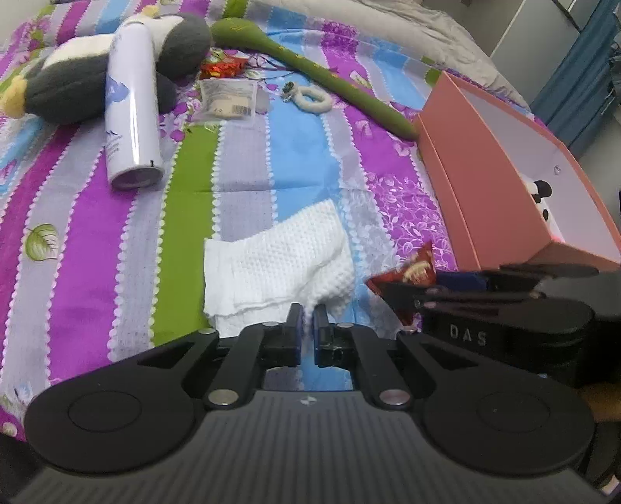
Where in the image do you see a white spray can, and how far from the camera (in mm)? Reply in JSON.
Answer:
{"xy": [130, 108], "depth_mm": 216}

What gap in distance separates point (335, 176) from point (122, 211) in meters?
0.217

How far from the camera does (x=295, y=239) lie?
18.3cm

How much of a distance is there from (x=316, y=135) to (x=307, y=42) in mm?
309

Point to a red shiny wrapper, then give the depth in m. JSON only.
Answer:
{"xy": [223, 68], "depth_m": 0.353}

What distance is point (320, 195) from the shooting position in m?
0.285

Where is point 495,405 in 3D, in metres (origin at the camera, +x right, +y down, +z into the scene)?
(0.041, 0.036, 0.048)

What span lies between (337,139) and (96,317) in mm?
327

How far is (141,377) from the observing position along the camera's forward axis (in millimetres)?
59

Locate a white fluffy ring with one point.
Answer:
(312, 99)

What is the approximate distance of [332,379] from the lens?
198mm

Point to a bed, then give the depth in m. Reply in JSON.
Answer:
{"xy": [302, 163], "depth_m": 0.310}

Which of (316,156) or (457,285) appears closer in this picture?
(457,285)

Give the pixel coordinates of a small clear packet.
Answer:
(229, 100)

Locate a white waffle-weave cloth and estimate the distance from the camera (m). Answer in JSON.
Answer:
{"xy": [279, 263], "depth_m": 0.176}

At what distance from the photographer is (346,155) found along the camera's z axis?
1.120 feet

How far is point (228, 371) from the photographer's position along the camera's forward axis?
6.9 centimetres

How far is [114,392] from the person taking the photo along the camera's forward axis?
0.166 ft

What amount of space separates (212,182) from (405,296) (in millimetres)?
203

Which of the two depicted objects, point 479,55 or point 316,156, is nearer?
point 316,156

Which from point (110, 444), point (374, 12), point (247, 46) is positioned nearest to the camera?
point (110, 444)

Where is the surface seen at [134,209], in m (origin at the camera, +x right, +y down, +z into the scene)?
(-0.160, -0.031, 0.230)

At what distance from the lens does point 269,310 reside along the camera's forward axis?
0.530ft
